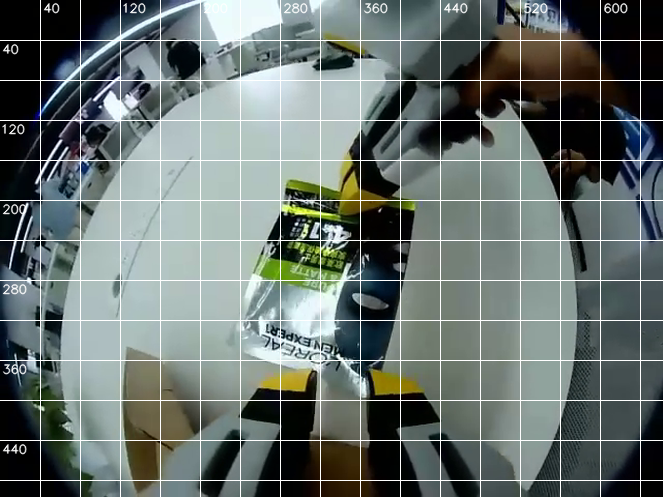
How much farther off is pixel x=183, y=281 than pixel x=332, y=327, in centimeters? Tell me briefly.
Looks like 3.2 cm.
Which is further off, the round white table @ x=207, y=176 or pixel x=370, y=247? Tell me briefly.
My answer is the round white table @ x=207, y=176.
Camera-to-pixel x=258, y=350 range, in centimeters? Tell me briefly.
Roughly 15.3 cm.
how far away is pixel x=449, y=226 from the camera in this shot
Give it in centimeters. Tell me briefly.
I'd estimate 17.2 cm.
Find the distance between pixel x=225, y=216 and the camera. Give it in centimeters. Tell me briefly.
Roughly 20.5 cm.
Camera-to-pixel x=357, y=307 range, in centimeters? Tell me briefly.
Looks like 15.6 cm.
